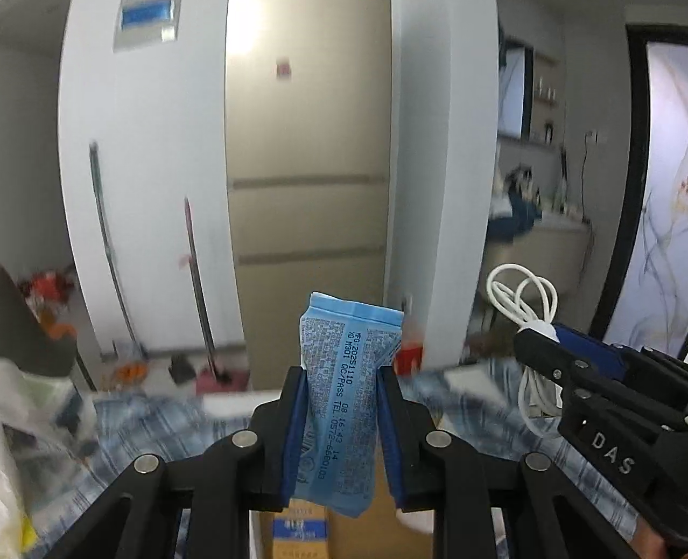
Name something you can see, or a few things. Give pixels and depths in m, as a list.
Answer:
- cardboard box [395,536]: 0.264 m
- orange-and-blue packet [301,541]: 0.241 m
- blue tissue pack [346,400]: 0.112 m

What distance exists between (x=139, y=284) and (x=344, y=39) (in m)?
1.425

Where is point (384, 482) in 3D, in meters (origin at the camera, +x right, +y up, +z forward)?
(0.047, -0.236, 0.331)

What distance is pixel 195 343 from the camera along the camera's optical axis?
1.649 metres

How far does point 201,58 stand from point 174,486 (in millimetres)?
1590

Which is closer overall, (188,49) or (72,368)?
(72,368)

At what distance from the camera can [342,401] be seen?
0.112m

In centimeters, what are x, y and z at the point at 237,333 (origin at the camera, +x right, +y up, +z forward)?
(-56.5, -28.6, 168.3)

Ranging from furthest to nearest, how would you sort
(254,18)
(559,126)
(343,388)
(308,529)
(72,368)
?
(559,126), (72,368), (254,18), (308,529), (343,388)

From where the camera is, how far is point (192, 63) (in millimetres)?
1121

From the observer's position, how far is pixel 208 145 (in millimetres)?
1298

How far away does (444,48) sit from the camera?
1.014 m

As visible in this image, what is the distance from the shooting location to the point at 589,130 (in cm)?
148.6

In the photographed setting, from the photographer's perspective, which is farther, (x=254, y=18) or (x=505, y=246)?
(x=505, y=246)

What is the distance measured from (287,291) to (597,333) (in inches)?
74.96

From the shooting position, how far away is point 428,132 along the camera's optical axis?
1.248 m

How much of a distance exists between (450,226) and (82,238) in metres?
1.731

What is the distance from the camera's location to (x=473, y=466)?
0.209ft
